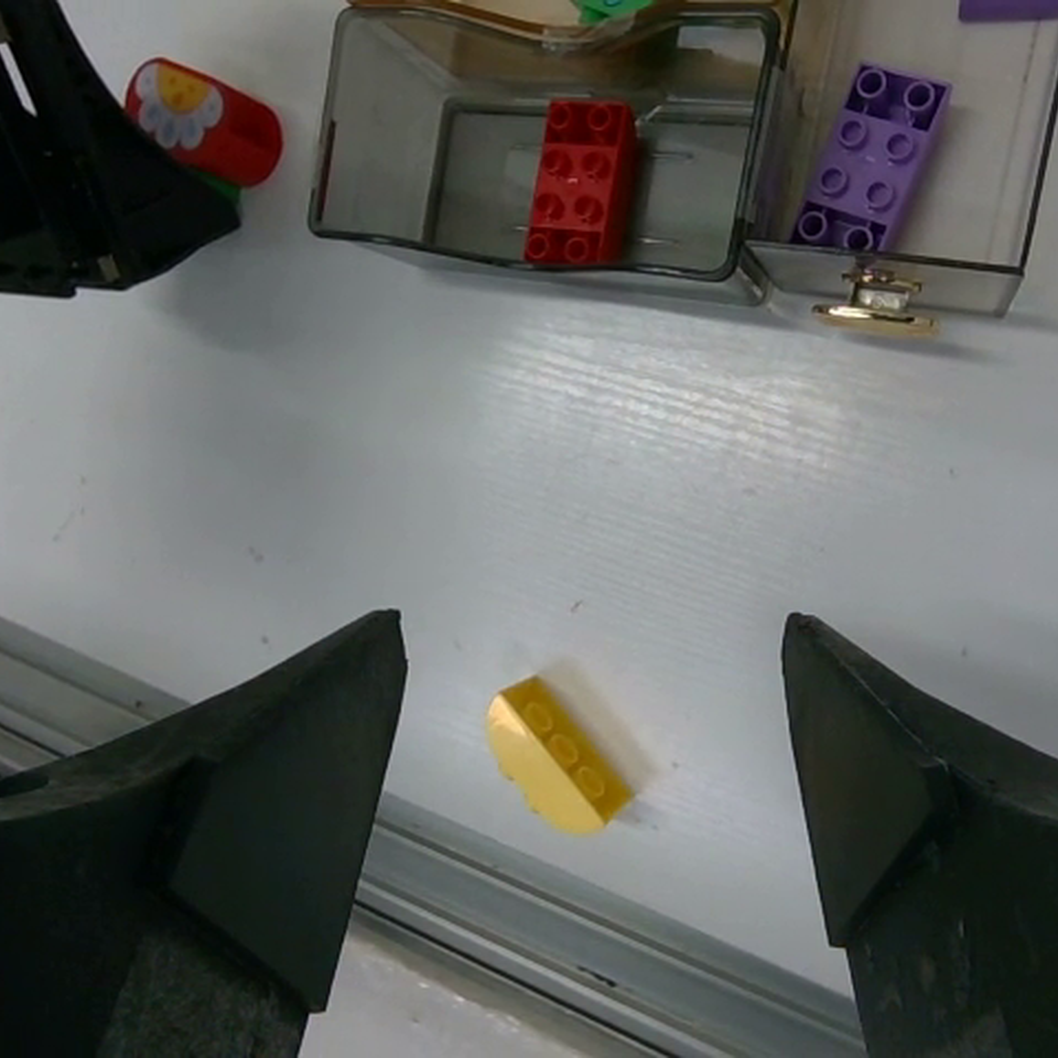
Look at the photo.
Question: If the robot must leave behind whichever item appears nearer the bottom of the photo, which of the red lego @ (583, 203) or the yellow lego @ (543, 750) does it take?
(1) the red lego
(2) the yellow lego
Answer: (1)

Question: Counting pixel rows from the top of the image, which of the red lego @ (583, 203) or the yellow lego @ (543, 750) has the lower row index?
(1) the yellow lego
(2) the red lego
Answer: (2)

